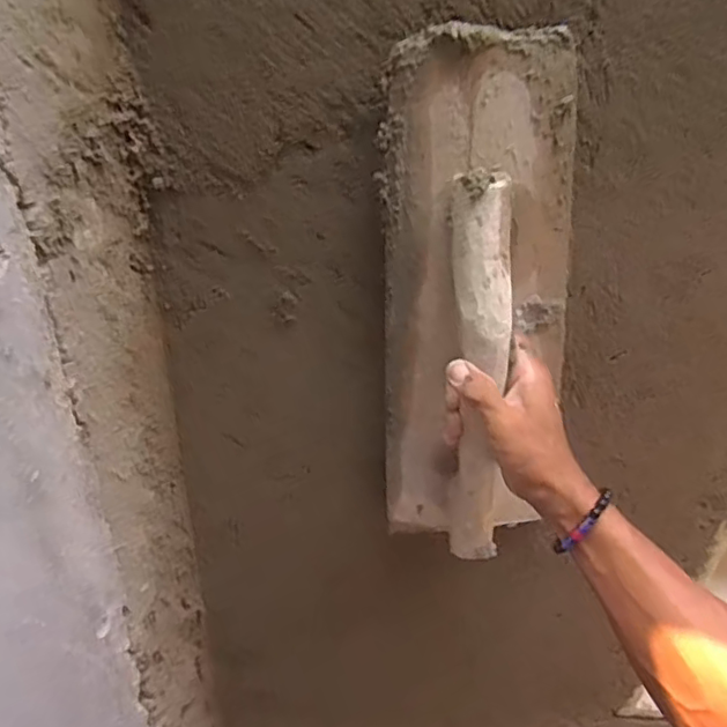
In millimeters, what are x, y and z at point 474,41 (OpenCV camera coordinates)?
(67, -190, 394)

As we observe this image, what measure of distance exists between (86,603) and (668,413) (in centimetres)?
49.2

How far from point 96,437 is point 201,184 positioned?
0.192 metres

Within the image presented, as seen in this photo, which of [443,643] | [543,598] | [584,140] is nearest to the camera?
[584,140]

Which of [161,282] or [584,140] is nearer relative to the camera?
[584,140]

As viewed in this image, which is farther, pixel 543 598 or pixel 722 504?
pixel 543 598

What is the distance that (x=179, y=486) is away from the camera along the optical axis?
63.8cm

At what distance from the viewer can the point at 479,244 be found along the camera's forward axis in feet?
1.428

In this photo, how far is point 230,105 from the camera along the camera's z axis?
0.445 m

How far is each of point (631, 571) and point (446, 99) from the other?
1.082 feet

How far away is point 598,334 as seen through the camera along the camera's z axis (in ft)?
1.731

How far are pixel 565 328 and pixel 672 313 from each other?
8.2cm

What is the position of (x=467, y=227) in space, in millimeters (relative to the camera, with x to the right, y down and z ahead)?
(69, -89, 435)

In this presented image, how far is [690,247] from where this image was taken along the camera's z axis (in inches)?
18.87

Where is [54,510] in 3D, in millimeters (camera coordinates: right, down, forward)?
(-198, 95, 449)

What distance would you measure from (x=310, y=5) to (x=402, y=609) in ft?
2.017

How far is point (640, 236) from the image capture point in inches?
18.77

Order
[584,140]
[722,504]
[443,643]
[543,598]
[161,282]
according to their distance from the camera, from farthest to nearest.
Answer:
[443,643] → [543,598] → [722,504] → [161,282] → [584,140]

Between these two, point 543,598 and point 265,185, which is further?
point 543,598

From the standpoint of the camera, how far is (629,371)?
1.788ft

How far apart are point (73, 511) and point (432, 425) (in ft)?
0.903

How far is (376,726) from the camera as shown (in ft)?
2.996

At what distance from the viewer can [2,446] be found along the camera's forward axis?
0.389 meters
